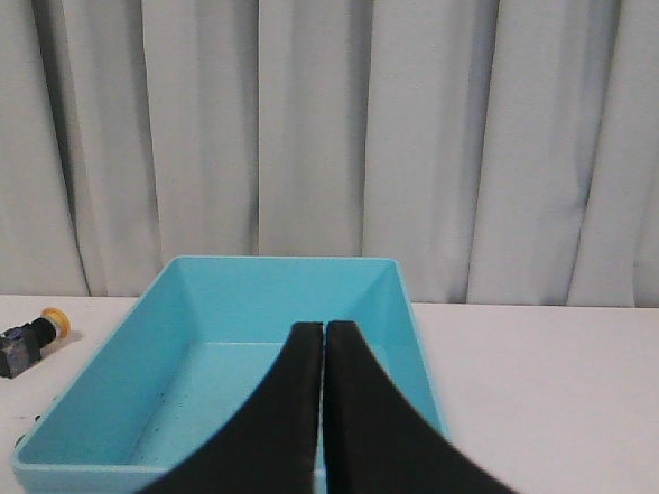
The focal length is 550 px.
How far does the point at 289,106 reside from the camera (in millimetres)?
603

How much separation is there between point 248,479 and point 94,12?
0.633 meters

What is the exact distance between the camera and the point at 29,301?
0.698 metres

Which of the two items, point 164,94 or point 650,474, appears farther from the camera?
point 164,94

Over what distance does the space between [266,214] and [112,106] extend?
210 millimetres

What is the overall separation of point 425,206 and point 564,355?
8.55 inches

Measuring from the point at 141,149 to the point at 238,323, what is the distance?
238 mm

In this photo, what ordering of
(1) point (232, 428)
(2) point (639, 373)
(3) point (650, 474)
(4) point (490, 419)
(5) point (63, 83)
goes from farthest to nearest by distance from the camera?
(5) point (63, 83) → (2) point (639, 373) → (4) point (490, 419) → (3) point (650, 474) → (1) point (232, 428)

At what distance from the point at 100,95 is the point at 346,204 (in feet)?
0.995

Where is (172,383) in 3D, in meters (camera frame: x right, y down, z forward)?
(-0.150, 0.130, 0.531)

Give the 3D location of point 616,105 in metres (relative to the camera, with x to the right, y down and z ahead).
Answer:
(0.306, -0.150, 0.591)

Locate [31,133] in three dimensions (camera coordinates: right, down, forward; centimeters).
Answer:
(-34.2, -13.0, 63.1)

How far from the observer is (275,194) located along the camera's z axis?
64.4cm

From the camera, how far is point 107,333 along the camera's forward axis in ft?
2.072

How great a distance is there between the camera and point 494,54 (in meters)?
0.583

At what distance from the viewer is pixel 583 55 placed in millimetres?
582

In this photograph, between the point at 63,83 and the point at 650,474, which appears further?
the point at 63,83

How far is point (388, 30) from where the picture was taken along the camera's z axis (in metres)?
0.563

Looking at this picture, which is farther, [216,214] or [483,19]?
[216,214]

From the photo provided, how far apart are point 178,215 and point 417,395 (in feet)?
1.263

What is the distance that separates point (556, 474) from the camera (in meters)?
0.439

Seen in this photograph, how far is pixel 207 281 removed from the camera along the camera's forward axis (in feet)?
1.903

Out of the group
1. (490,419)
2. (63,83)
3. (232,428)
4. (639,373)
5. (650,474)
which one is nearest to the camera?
(232,428)
